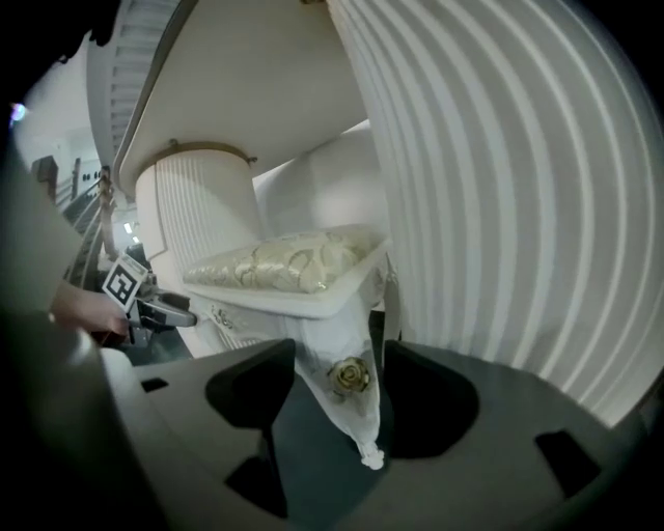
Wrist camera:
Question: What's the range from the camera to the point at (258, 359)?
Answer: Estimated at 0.062 m.

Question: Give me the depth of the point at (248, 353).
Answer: I'd estimate 0.063 m.

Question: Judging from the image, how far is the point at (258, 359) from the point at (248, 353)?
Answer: I'd say 0.006 m.

